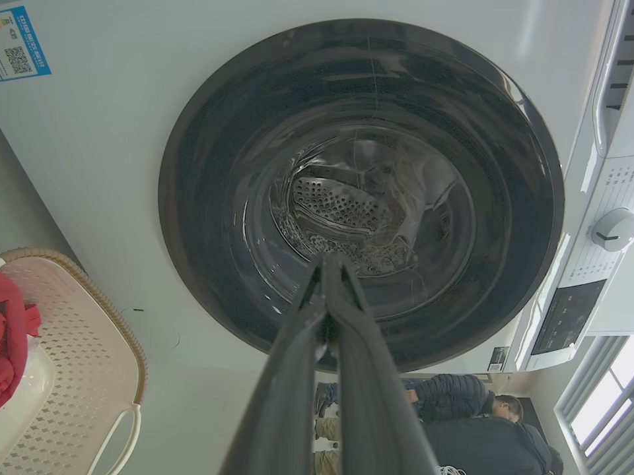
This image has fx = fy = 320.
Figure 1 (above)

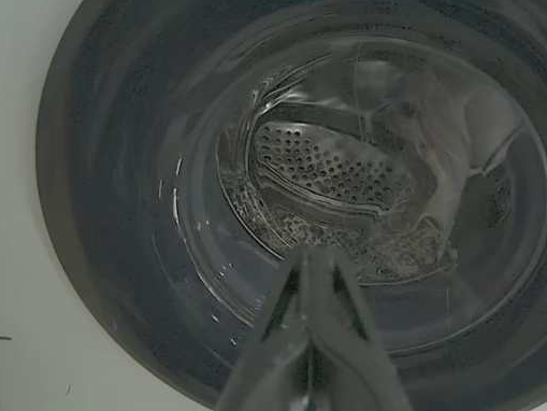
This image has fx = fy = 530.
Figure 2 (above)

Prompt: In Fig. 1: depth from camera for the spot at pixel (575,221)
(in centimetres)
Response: 39.7

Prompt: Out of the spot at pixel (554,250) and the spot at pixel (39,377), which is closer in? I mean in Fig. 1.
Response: spot at pixel (554,250)

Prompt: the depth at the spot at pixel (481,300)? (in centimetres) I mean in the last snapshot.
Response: 43.8

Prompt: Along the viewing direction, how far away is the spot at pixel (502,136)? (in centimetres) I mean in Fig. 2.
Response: 36.6

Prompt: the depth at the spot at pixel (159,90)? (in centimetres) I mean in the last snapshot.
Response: 36.5

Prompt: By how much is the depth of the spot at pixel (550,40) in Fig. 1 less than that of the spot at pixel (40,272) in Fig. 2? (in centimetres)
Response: 18.9

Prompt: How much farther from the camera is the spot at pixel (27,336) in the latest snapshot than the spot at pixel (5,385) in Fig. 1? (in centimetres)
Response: 18.8

